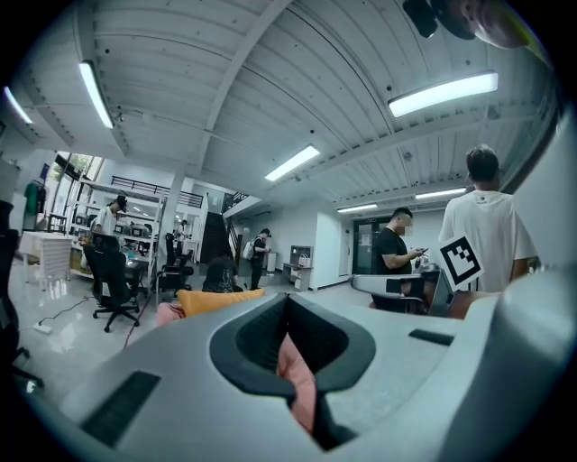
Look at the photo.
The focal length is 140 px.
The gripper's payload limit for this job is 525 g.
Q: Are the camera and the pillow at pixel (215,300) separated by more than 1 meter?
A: no
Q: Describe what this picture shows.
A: A wide-angle view of a bright indoor workspace with several people standing around, black office chairs, shelves, and a gripper in the foreground with something pink between its jaws.
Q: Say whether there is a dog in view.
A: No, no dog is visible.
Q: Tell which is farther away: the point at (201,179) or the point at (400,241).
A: the point at (201,179)
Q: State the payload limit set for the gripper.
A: The payload limit is 525 g.
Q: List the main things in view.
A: People, office chairs, shelves, ceiling lights, pink and orange soft items
